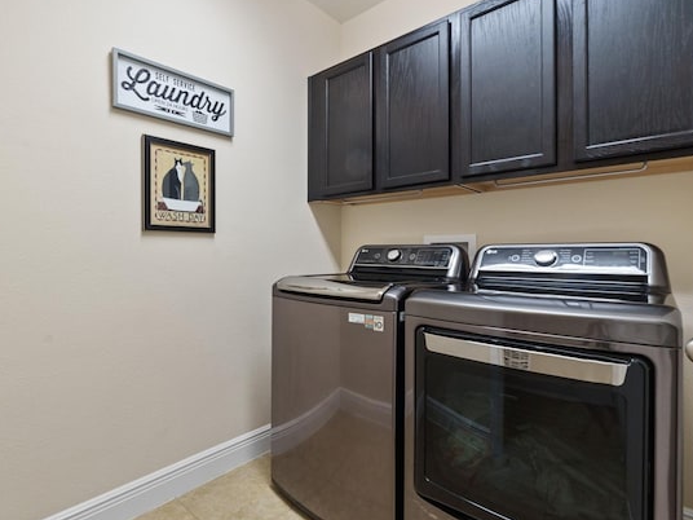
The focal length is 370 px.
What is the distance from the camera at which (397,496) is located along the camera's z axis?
126cm

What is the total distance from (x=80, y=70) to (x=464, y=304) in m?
1.60

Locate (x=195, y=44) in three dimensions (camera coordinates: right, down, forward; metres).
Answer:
(-0.70, -1.00, 1.72)

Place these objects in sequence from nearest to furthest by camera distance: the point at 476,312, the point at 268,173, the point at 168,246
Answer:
the point at 476,312 → the point at 168,246 → the point at 268,173

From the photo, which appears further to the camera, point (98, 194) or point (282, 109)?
point (282, 109)

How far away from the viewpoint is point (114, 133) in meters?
1.47

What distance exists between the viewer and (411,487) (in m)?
1.23

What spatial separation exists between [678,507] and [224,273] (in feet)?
5.73

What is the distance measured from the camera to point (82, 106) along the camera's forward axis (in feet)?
4.53

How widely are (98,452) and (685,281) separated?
233 cm

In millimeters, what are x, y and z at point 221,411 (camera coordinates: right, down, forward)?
(-619, 752, 1846)

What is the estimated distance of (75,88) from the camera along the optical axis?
136cm

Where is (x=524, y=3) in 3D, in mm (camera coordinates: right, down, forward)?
(686, -993, 1457)

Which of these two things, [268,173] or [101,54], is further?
[268,173]

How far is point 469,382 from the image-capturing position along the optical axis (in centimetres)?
111

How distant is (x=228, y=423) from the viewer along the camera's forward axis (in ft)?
6.15

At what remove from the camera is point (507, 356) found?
102 centimetres

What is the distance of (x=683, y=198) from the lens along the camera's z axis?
1427mm

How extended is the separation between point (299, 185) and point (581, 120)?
142 centimetres

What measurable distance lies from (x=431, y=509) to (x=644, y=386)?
72 cm

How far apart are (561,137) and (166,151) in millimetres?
1597

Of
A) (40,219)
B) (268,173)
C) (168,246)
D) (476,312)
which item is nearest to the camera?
(476,312)
